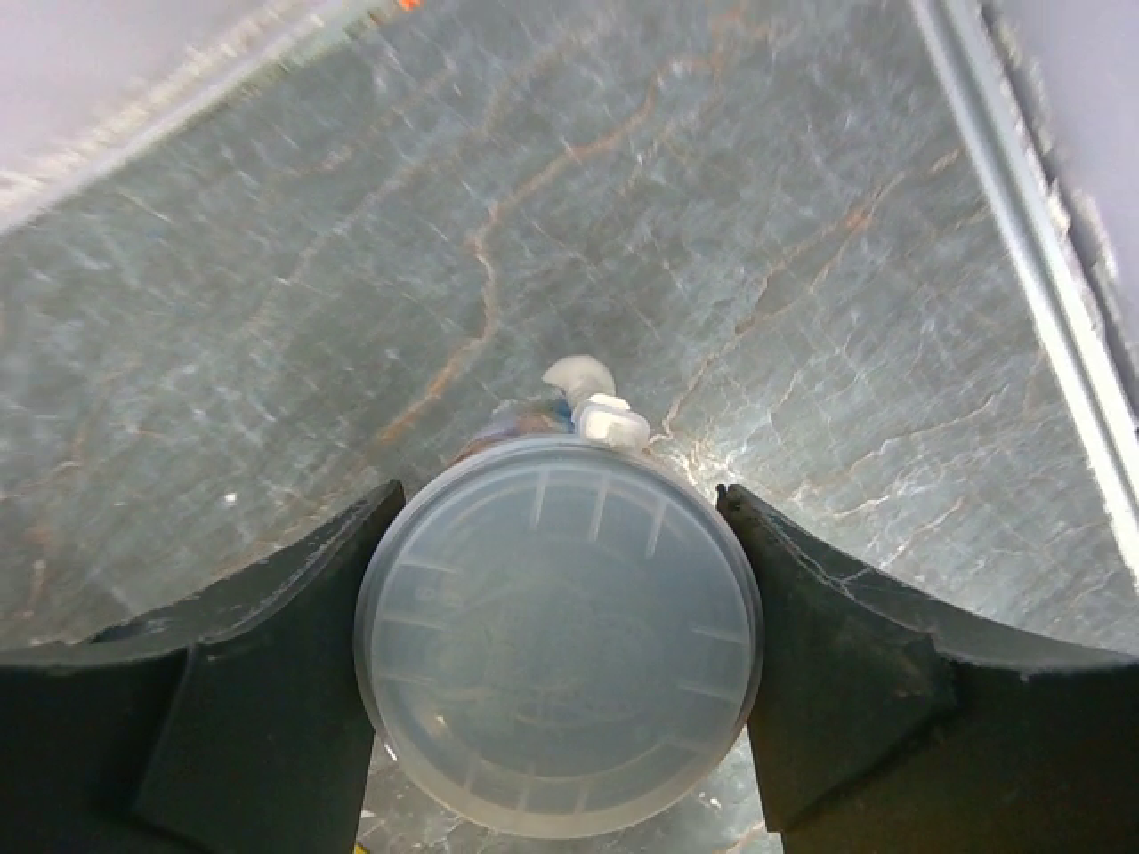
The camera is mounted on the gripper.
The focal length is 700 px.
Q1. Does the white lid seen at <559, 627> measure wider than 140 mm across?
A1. No

